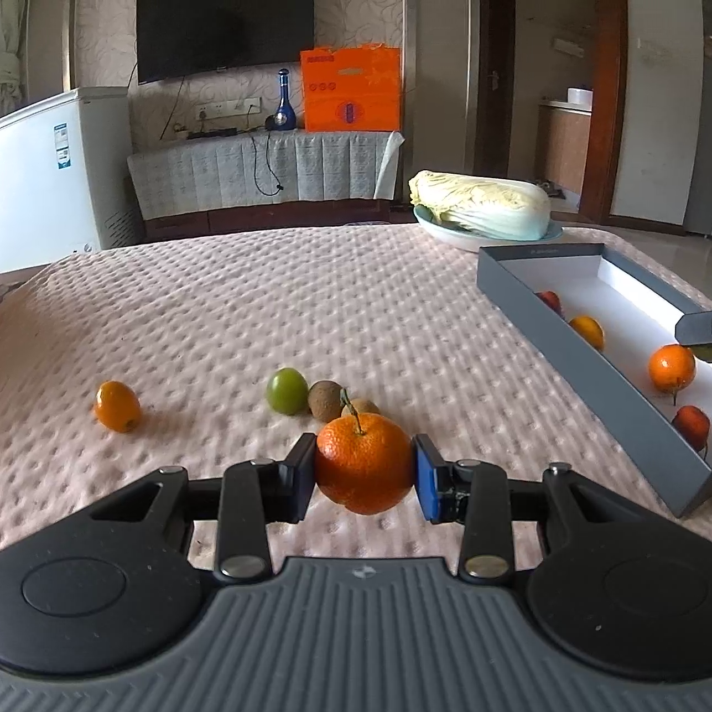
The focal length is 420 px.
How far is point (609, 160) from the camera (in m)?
2.125
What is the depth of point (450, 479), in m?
0.112
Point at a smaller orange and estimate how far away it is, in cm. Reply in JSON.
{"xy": [116, 408], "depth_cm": 22.8}
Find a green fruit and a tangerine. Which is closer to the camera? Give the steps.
Green fruit: at (288, 388), depth ≈ 25.1 cm
Tangerine: at (362, 460), depth ≈ 13.6 cm
Comparison: 13.6 < 25.1
Closer: tangerine
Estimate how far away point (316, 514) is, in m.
0.198
